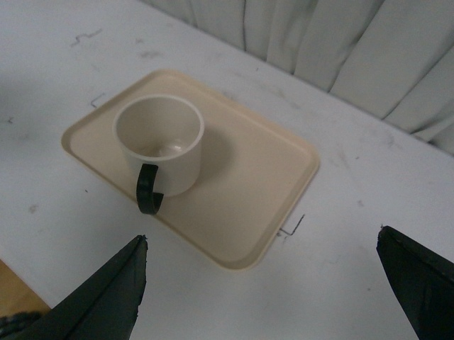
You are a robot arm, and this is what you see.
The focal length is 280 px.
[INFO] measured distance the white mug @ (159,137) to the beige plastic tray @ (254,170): 13.5 centimeters.
